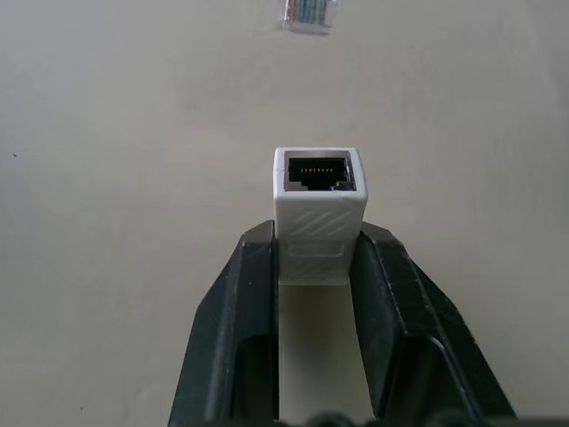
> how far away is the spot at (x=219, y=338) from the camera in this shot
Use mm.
roughly 62 millimeters
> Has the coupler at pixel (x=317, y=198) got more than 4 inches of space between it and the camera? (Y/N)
N
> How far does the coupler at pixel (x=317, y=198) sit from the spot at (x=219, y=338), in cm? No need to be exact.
roughly 3 centimeters
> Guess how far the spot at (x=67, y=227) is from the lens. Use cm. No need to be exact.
roughly 11 centimeters
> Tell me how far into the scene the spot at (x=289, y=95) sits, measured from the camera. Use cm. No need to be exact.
roughly 15 centimeters
